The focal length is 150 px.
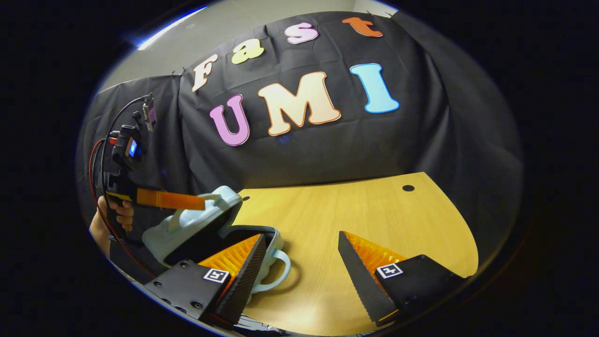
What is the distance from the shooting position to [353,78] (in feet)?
1.828

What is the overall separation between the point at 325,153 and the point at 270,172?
33.6 cm

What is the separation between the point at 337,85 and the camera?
59.4 cm

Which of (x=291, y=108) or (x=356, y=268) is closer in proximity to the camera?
(x=356, y=268)

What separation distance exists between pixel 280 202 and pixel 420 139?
807 mm

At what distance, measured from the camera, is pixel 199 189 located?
990 mm

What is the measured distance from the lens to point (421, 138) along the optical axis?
565 millimetres

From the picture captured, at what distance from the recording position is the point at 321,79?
0.599m

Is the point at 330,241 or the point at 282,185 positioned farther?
the point at 282,185

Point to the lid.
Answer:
(187,224)

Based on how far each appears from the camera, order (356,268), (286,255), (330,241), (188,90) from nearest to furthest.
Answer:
(356,268)
(286,255)
(330,241)
(188,90)

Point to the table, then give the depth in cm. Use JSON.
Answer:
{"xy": [374, 210], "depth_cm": 48.4}

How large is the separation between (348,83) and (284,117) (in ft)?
1.245

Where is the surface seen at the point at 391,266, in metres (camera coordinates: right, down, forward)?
(0.059, 0.068, 0.064)

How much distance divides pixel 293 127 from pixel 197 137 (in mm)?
721

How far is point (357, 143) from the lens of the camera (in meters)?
0.671

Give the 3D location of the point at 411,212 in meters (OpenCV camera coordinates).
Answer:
(0.393, 0.158, 0.403)

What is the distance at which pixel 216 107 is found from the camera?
759 mm

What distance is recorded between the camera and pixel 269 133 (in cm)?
75.1
